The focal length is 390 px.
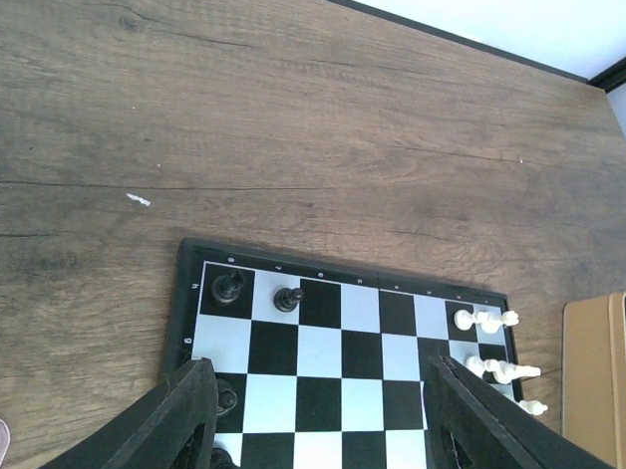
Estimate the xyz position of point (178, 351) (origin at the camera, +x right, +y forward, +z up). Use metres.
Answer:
(-0.074, 0.216, -0.065)

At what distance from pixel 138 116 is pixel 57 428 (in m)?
0.20

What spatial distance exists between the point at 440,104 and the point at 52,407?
431 mm

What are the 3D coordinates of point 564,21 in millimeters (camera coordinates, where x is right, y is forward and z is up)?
(359, 549, 304)

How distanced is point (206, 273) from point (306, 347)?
0.08 metres

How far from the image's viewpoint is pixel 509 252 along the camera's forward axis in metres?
0.40

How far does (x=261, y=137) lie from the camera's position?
0.31 metres

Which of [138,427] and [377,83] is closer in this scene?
[138,427]

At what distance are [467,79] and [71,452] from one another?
52.6cm

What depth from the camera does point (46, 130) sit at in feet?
0.80

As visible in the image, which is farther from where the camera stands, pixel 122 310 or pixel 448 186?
pixel 448 186

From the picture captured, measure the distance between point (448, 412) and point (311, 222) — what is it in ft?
0.76

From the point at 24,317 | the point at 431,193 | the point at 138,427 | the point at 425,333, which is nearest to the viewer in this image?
the point at 138,427

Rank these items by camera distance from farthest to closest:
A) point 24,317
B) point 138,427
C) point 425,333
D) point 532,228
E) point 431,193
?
point 532,228 → point 431,193 → point 425,333 → point 24,317 → point 138,427

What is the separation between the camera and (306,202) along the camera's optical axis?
0.31 metres

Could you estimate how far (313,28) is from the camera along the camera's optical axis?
386 mm

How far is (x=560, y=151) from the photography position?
51.7 cm

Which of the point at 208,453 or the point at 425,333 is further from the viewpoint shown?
the point at 425,333

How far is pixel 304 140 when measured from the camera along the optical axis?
330mm

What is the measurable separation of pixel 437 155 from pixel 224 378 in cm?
30.0

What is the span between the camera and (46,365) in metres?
0.20

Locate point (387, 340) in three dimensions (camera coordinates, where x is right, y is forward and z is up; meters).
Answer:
(0.053, 0.278, -0.076)

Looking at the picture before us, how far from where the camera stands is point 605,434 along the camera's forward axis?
313 millimetres
